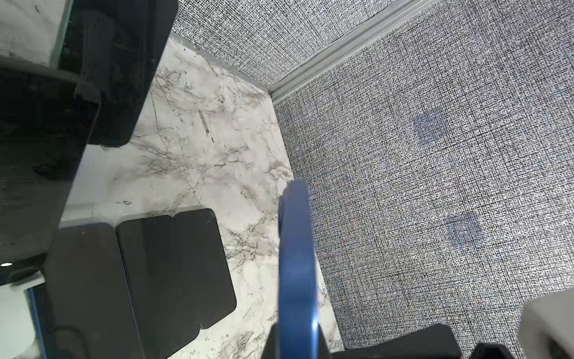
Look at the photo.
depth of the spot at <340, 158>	71.5 cm
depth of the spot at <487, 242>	55.1 cm
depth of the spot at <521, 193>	52.6 cm
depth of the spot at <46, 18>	30.5 cm
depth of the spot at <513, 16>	54.6 cm
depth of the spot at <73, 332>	22.0 cm
